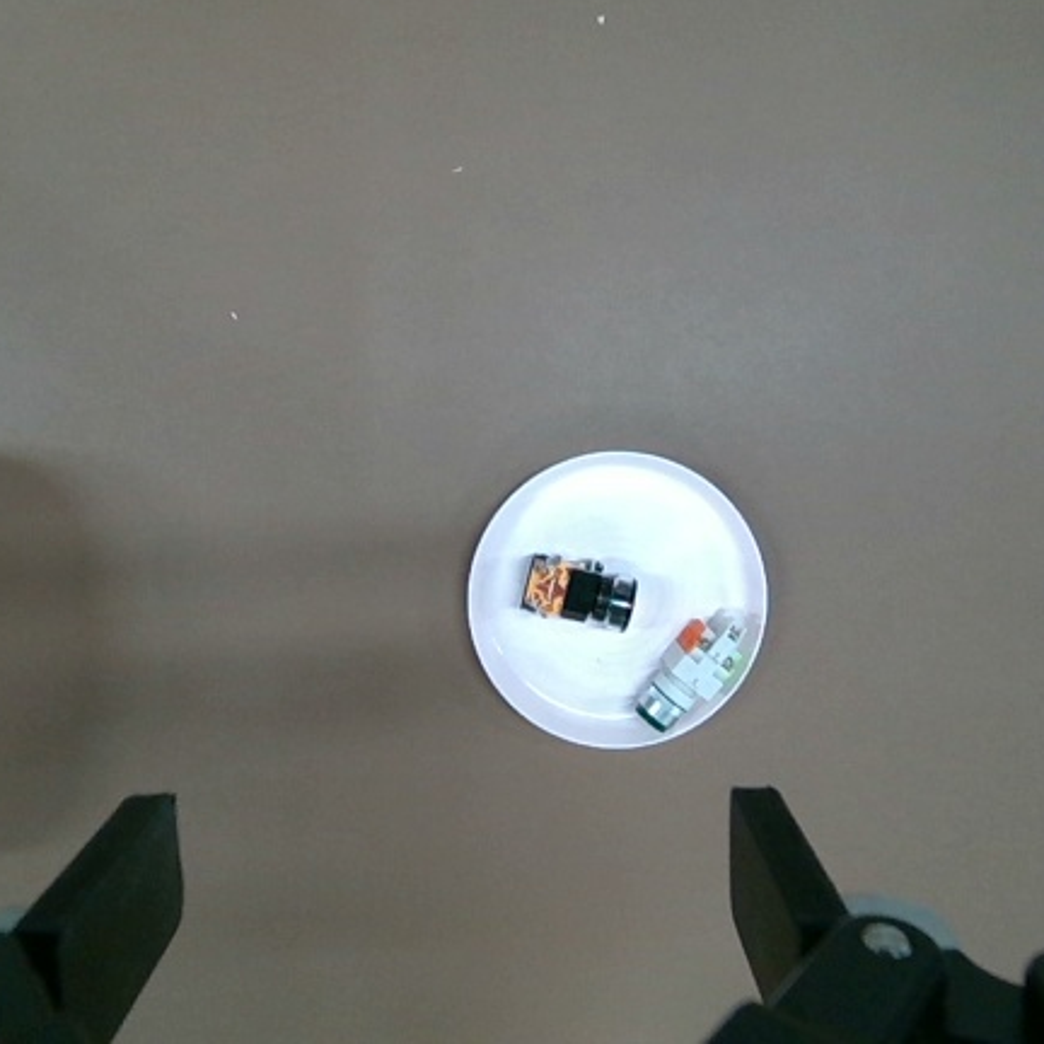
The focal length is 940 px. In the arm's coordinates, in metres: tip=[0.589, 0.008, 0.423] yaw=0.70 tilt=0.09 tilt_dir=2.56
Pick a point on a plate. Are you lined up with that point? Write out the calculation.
Plate: at (641, 513)
Spot straight below the gripper: (509, 544)
Error right in the image ≈ 0.083 m
Error up in the image ≈ 0.018 m
Image right, in the arm's axes = (cos(yaw), sin(yaw)) = (cos(0.70), sin(0.70)) = (0.765, 0.644)
Image up, in the arm's axes = (-sin(yaw), cos(yaw)) = (-0.644, 0.765)
Move = error right * image right + error up * image up = 0.083 * (0.765, 0.644) + 0.018 * (-0.644, 0.765) = (0.052, 0.067) m
New position = tip + move = (0.589, 0.008) + (0.052, 0.067) = (0.641, 0.075) m
Distance to move = sqrt(0.052^2 + 0.067^2) = 0.085 m
Lined up (within 0.02 m)? 0.085 >= 0.02, so no
